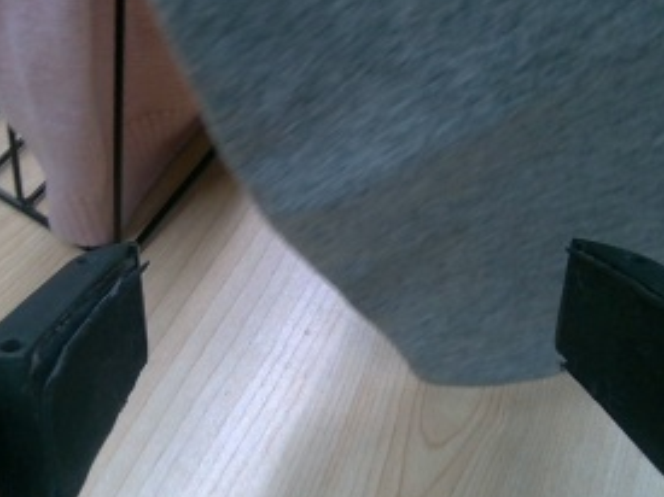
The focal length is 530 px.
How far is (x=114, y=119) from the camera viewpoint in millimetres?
193

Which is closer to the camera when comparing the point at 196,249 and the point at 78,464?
the point at 78,464

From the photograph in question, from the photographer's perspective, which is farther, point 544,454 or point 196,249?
point 196,249

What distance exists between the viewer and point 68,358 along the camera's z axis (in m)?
0.067

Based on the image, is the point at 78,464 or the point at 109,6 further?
the point at 109,6

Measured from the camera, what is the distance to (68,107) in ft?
0.557

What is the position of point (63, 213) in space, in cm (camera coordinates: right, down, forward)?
(-11.7, -1.5, 22.0)

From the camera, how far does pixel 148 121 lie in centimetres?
23.0

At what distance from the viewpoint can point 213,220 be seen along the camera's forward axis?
0.837 ft

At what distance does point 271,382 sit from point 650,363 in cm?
16.7

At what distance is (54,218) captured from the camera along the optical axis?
22.6 cm

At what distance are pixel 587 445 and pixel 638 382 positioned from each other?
0.162 meters

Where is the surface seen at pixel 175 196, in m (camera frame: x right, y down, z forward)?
(-0.080, -0.026, 0.261)

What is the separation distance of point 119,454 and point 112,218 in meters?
0.100

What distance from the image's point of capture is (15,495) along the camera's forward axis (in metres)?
0.063

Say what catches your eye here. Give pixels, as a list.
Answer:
- grey cloth (510, 131)

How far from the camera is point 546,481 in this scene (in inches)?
8.28

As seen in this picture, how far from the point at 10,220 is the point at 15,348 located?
227 mm
